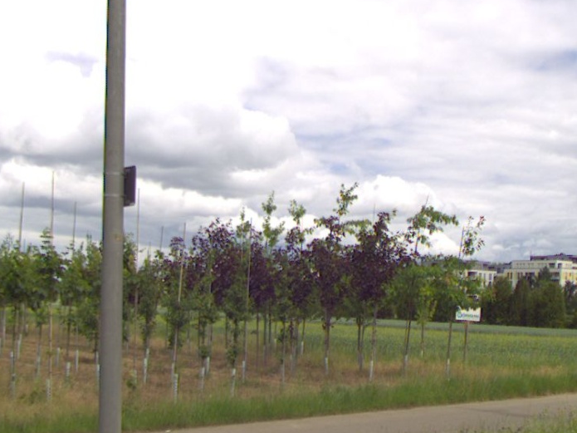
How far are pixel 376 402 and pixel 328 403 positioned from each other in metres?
1.39

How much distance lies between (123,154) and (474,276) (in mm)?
20419

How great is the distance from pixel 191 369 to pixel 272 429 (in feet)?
40.5

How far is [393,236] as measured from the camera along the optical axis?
25.0 metres

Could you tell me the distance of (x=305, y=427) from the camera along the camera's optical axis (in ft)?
45.3

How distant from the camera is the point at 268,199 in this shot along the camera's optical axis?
32367 mm

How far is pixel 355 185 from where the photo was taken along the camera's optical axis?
29.5 meters

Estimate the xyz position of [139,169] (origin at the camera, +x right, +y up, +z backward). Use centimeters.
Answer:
(-116, 34, -640)

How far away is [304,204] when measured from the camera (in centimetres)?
3075

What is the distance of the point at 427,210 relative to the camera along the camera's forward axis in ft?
89.7

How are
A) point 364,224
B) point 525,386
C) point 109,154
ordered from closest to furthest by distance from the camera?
1. point 109,154
2. point 525,386
3. point 364,224

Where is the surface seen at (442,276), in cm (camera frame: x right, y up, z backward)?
(495, -188, -2670)

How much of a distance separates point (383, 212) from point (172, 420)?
12.3 m

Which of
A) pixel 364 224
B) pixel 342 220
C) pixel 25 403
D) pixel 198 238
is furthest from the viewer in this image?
pixel 198 238

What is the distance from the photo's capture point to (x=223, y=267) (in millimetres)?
29841

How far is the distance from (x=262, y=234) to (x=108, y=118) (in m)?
25.9

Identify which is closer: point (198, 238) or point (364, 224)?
point (364, 224)

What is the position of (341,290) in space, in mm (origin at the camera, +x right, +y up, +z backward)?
(1674, -2266, -25990)

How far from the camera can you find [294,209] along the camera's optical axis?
101 ft

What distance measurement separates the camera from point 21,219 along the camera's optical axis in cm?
1785

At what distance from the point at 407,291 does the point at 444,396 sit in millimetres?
7679

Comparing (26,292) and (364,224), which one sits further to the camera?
(364,224)
